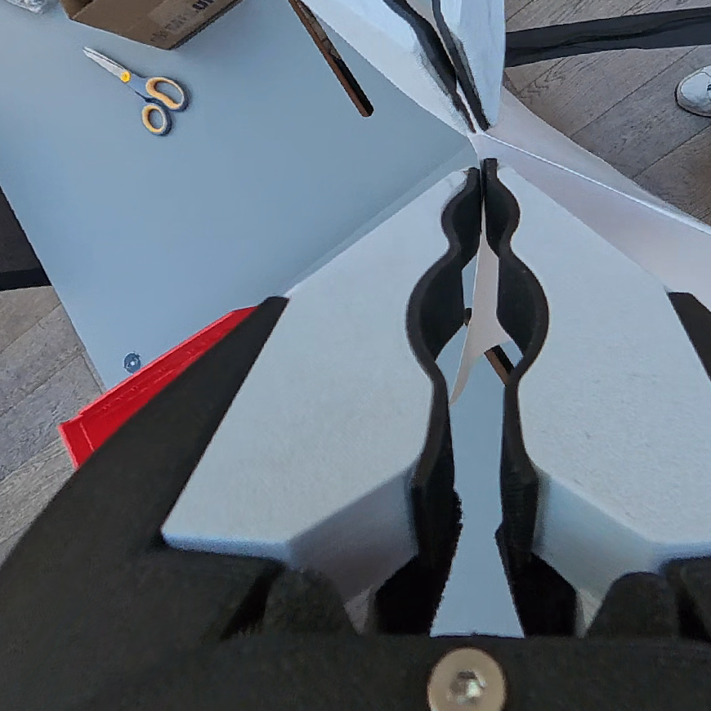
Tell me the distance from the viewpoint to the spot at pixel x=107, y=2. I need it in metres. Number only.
0.814
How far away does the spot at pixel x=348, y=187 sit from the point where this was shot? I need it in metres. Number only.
0.895
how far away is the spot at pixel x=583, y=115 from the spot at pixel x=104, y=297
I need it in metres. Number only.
1.069
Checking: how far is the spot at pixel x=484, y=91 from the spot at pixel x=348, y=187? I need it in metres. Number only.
0.782
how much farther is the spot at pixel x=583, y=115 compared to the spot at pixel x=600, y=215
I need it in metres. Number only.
1.263
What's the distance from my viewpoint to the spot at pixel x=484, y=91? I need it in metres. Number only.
0.135
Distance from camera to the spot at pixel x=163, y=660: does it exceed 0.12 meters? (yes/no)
no
